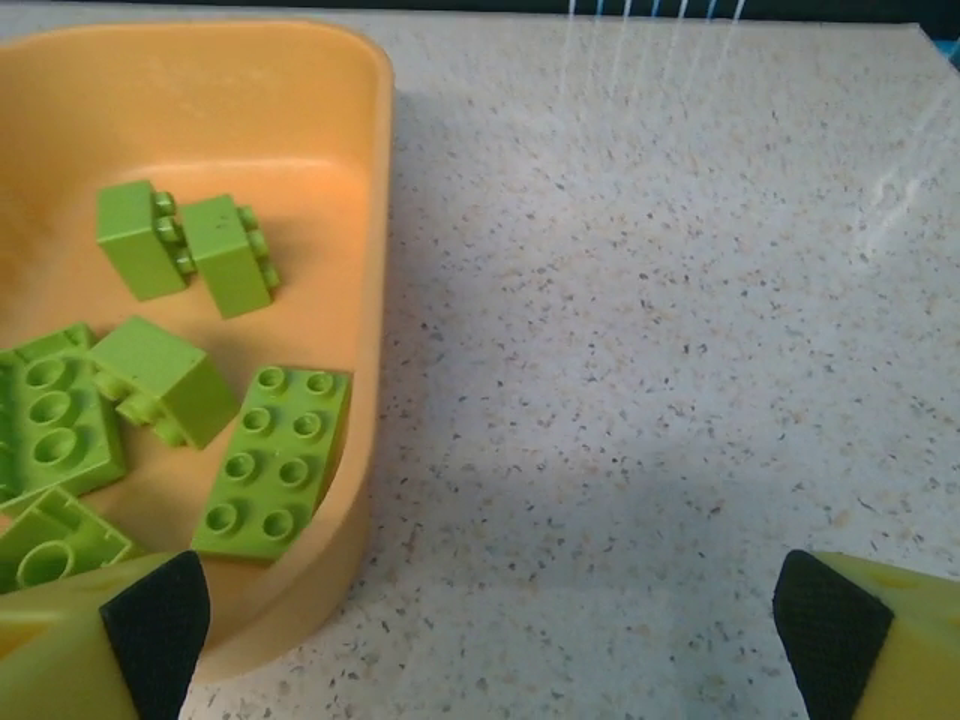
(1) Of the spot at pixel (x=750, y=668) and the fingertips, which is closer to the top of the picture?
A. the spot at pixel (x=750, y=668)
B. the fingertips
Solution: B
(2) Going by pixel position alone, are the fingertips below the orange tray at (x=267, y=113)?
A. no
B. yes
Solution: B
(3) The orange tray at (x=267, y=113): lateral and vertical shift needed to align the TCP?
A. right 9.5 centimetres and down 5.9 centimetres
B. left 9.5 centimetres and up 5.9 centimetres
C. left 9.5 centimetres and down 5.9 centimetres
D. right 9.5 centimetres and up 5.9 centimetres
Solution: B
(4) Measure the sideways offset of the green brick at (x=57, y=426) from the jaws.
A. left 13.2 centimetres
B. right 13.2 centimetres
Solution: A
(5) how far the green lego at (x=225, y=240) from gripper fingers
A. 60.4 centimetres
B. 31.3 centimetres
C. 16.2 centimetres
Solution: C
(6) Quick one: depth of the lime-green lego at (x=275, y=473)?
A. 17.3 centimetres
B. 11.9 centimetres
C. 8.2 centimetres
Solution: A
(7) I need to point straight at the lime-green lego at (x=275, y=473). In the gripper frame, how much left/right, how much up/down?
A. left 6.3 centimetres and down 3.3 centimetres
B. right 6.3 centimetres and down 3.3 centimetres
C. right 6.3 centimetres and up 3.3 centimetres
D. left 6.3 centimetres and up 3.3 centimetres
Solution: A
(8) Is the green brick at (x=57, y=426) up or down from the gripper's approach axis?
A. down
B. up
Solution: A
